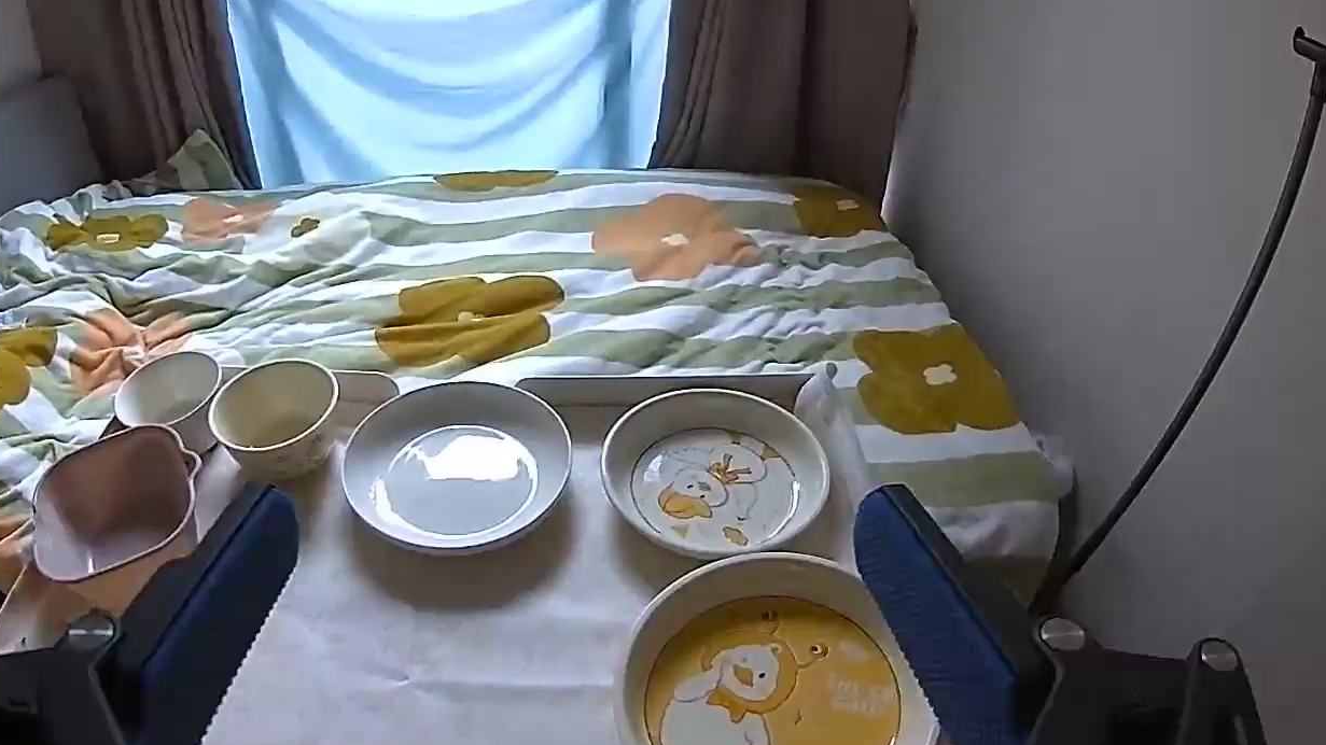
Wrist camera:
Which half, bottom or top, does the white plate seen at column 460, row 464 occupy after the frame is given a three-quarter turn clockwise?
Bottom
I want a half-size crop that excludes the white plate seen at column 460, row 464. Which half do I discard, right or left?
Left
